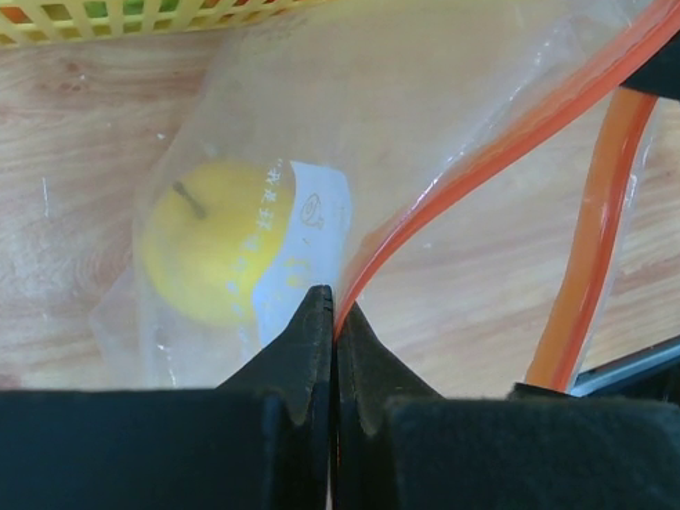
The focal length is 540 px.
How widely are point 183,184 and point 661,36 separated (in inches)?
10.04

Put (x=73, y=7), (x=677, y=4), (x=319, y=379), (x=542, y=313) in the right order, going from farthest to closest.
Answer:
(x=542, y=313), (x=73, y=7), (x=677, y=4), (x=319, y=379)

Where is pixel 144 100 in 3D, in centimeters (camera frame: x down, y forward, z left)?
(-8.9, 30.5, 11.2)

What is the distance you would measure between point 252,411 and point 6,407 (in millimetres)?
15

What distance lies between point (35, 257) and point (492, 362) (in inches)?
12.78

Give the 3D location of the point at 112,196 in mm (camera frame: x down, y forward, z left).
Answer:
(-33, 305, 130)

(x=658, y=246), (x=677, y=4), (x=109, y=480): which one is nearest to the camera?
(x=109, y=480)

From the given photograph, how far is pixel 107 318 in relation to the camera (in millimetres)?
311

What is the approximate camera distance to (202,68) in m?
0.316

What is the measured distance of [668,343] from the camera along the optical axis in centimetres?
49.8

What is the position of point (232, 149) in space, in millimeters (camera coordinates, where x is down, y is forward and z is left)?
(-64, 326, 65)

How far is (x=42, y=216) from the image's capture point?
29.2 cm

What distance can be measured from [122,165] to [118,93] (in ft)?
0.132

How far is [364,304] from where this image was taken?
375mm

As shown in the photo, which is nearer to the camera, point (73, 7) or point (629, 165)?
point (629, 165)

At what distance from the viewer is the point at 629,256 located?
468 mm

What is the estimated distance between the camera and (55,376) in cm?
30.4

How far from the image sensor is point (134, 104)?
30.4 centimetres

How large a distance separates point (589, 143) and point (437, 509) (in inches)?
18.31

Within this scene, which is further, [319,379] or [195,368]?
[195,368]

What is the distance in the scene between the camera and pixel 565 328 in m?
0.177

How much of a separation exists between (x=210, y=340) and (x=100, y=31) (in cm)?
18.3

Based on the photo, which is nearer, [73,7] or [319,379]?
[319,379]
